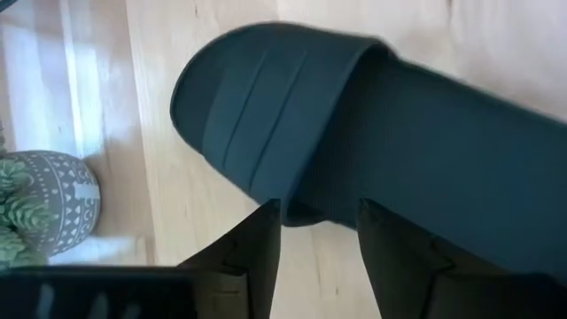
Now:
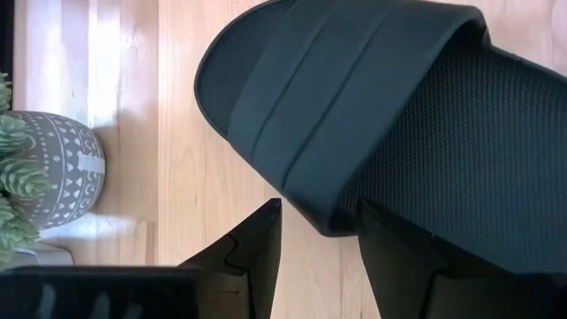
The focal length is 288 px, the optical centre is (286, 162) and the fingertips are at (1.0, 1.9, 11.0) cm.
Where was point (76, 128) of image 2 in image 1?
[68, 160]
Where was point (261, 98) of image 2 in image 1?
[226, 118]
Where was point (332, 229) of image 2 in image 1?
[293, 219]
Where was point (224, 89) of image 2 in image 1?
[195, 112]
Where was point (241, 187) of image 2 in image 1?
[222, 197]
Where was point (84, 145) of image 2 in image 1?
[78, 176]
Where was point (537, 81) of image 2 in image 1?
[440, 85]
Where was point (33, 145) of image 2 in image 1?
[31, 182]
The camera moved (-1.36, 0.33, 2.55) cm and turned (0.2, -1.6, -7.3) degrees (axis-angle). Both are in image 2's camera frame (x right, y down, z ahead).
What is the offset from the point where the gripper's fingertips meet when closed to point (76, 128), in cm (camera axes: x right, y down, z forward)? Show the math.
Match in image 1: (68, 160)
Lens distortion: small
Without the rotation = (68, 160) rotated by (-0.2, 1.6, 7.3) degrees = (82, 134)
Disparity in x = 82 - 76 = 6 px, too small to triangulate
Depth by eye ≈ 23.5 cm
Right of the camera ≈ -17.3 cm
Down from the camera ≈ -2.9 cm
From the fingertips = (right, down, depth) - fingertips = (-17.3, -2.9, 23.5) - (1.0, 1.9, 11.0) = (-18.3, -4.8, 12.5) cm
Is that point where the fingertips would close? no
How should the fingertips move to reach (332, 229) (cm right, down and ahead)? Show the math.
Match in image 1: (293, 219)
Lens distortion: small
Without the rotation = (293, 219) rotated by (-0.2, 1.6, 7.3) degrees = (294, 221)
Disparity in x = 294 - 332 = -38 px
Pixels from centre = 294 - 286 = 8 px
Depth = (focal length * move right - pixels from centre * move ahead) / disparity = (288 * (-1.36) - 8 * 2.55) / (-38) = (-391.68 - 20.4) / (-38) = -412.08 / (-38) = 10.8 cm
Right of the camera = (x - centre x) * depth / focal length = (332 - 286) * 10.8 / 288 = 1.7 cm
Down from the camera = (y - centre y) * depth / focal length = (229 - 162) * 10.8 / 288 = 2.5 cm
From the fingertips = (right, down, depth) - fingertips = (1.7, 2.5, 10.8) - (1.0, 1.9, 11.0) = (0.7, 0.6, -0.2) cm
Is that point where the fingertips would close? yes
